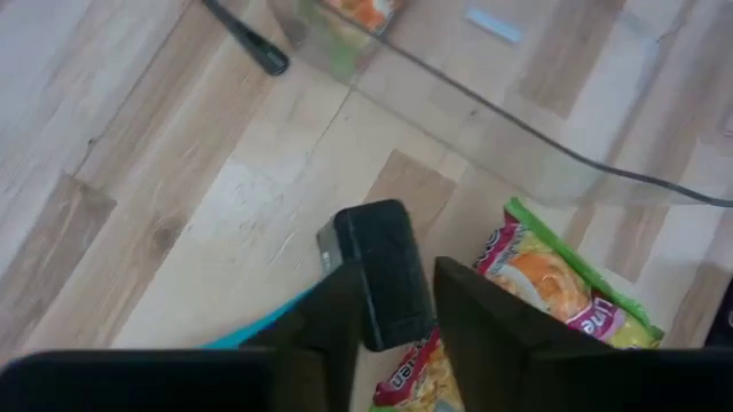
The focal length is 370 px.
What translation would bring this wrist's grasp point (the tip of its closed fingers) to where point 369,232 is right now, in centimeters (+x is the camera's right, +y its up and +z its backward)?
(-1.0, 1.0, -4.0)

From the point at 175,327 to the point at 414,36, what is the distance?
23.9 centimetres

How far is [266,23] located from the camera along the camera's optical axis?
0.24 metres

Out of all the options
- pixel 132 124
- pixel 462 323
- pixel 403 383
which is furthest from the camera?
pixel 132 124

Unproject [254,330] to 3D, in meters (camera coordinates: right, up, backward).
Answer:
(-0.068, -0.072, -0.220)

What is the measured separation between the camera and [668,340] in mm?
235

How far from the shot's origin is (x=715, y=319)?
23.8 centimetres

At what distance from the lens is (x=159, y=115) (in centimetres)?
23.4

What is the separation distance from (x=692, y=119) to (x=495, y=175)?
14.7 cm

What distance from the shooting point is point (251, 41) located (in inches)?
9.48

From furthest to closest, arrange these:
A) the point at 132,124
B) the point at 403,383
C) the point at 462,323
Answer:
the point at 132,124, the point at 403,383, the point at 462,323

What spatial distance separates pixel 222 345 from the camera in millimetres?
217

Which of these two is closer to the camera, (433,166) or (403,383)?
(403,383)

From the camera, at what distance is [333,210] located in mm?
233

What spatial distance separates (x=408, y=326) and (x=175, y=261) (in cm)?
15.5

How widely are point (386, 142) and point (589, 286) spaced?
0.483ft

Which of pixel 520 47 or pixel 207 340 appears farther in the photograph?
pixel 520 47

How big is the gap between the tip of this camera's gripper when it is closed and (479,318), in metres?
0.04

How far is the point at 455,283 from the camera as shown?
87 mm

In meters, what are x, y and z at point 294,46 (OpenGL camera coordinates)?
(-0.048, 0.106, -0.241)

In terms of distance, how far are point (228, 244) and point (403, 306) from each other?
0.13 metres

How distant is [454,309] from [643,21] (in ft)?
0.95

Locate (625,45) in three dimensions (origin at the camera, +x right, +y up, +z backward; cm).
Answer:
(18.0, 11.5, -25.7)

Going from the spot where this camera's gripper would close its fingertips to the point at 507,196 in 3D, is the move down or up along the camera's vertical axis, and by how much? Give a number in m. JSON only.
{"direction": "up", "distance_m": 0.028}

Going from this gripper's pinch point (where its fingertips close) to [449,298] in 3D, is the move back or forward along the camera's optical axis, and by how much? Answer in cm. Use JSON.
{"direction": "back", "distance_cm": 1.8}

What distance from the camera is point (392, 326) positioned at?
0.14 metres
